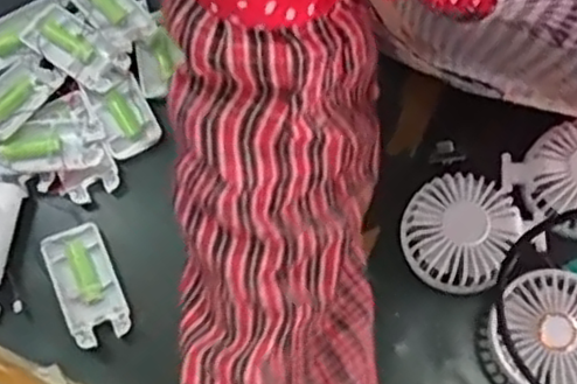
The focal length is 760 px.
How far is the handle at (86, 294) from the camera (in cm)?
59.6
